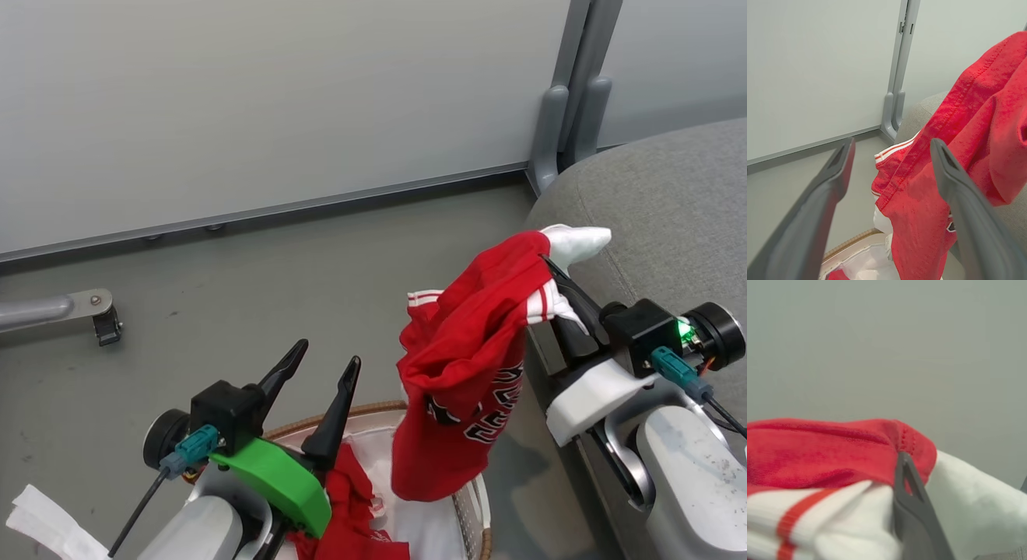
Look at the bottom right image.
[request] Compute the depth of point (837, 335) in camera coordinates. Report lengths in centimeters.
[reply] about 65.5cm
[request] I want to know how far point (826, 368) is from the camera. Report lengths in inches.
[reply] about 27.0in
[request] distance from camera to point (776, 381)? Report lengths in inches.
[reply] about 28.7in
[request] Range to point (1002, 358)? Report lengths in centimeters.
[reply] about 59.3cm
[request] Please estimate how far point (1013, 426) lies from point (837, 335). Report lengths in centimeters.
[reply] about 44.6cm
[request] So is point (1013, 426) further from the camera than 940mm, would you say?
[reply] no
